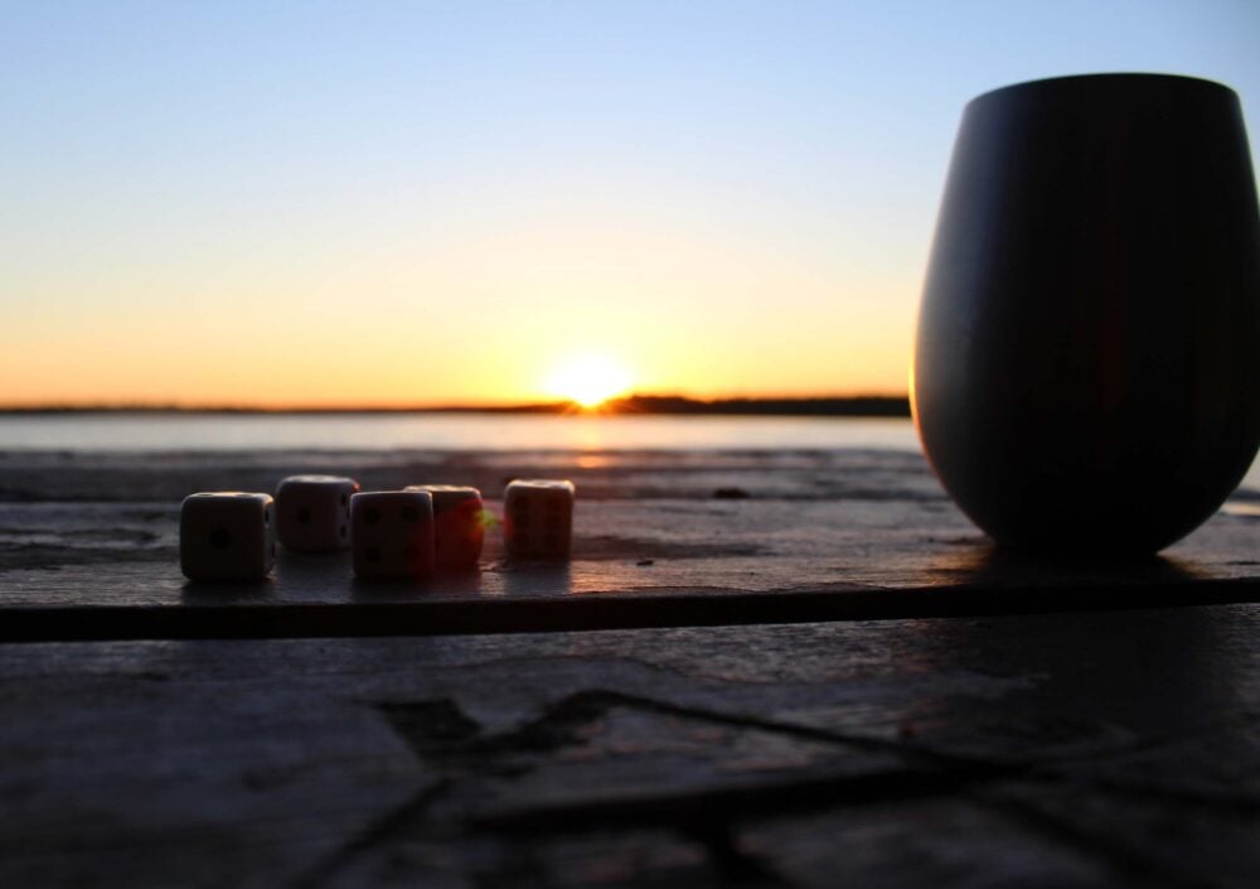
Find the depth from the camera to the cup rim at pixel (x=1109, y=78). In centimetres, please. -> 29.5 centimetres
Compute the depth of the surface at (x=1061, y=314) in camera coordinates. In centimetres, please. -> 29.5 centimetres
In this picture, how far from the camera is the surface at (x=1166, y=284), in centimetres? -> 29.1 centimetres
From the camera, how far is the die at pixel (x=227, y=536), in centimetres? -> 27.9 centimetres
